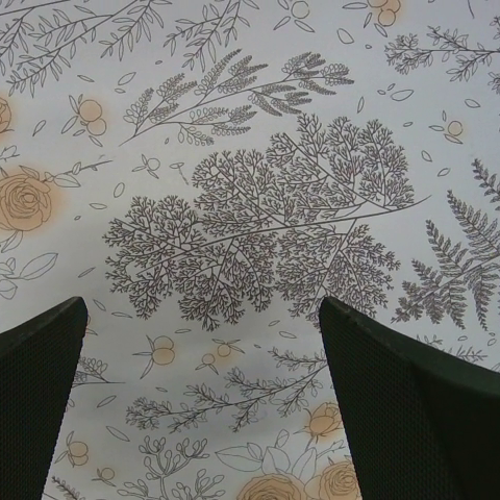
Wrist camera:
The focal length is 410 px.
The table cover at pixel (216, 125) — how far ahead of the fingertips along the approach axis, in metres? Leave out the unit. -> 0.086
